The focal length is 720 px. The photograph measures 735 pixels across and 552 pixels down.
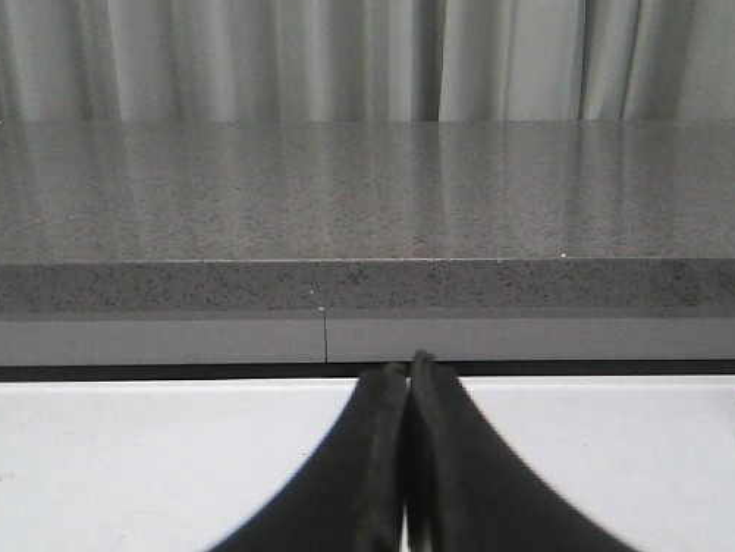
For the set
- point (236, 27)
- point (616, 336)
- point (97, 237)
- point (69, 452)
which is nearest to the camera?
point (69, 452)

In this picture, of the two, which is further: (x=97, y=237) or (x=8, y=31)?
(x=8, y=31)

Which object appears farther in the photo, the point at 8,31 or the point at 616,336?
the point at 8,31

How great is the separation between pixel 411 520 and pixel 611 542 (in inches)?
1.69

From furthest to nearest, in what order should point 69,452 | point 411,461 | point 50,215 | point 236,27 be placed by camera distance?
point 236,27 > point 50,215 > point 69,452 > point 411,461

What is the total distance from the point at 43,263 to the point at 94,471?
16.1 centimetres

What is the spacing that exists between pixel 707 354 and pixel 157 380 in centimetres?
41.6

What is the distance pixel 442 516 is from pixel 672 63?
114.3 centimetres

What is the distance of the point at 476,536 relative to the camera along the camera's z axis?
7.0 centimetres

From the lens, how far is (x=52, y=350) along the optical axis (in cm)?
56.3

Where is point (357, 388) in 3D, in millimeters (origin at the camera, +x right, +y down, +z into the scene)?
(-2, 18, 115)

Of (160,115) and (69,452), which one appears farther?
(160,115)

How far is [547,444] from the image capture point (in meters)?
0.467

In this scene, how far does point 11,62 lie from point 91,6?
15.1cm

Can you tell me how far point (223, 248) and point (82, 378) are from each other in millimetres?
149

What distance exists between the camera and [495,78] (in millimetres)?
1071

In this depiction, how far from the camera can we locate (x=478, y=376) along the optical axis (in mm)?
565

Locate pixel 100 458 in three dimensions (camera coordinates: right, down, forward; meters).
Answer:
(-0.168, 0.115, 0.472)

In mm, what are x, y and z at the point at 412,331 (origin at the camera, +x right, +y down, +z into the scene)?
(35, 42, 550)

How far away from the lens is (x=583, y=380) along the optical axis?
21.24 inches

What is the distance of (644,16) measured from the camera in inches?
39.35

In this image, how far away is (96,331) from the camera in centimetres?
55.4

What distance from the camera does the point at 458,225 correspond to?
589mm
